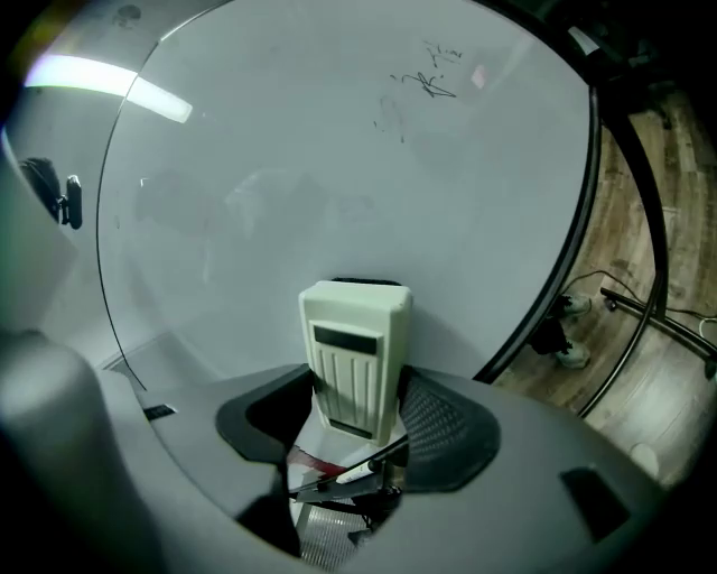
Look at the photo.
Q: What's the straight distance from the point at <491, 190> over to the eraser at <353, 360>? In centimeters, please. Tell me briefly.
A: Approximately 12.2 cm.
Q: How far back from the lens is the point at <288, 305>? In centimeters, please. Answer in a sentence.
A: I'd say 11.2 cm.
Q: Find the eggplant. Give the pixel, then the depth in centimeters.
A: There isn't an eggplant in this view.
